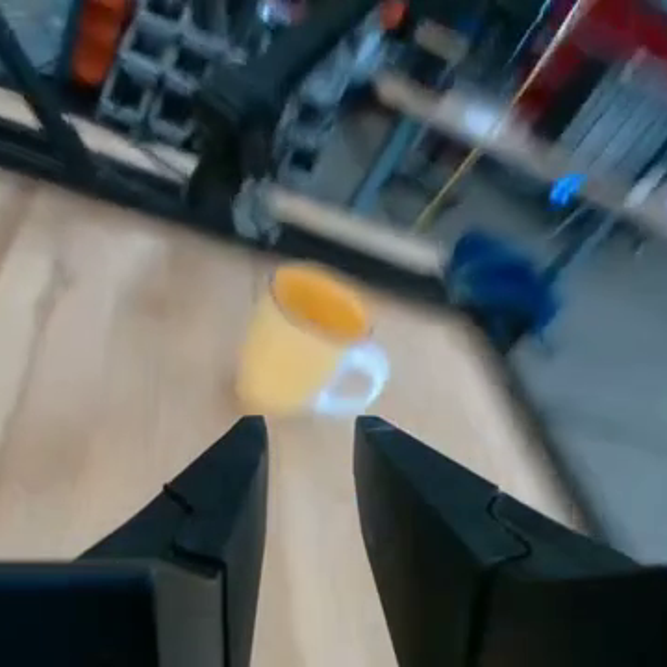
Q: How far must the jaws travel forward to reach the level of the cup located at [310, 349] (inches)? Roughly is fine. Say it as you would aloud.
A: Twelve inches.
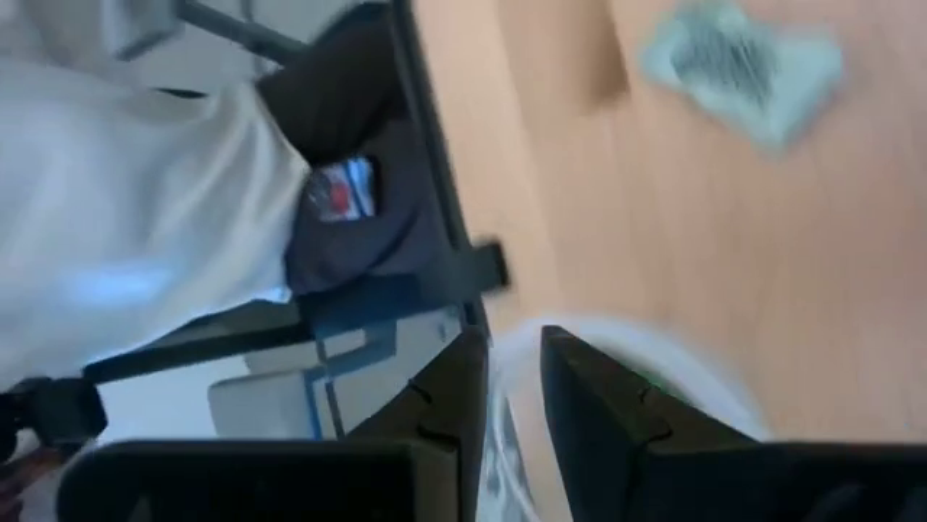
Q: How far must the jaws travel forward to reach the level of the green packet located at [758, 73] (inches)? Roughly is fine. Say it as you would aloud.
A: Two inches.
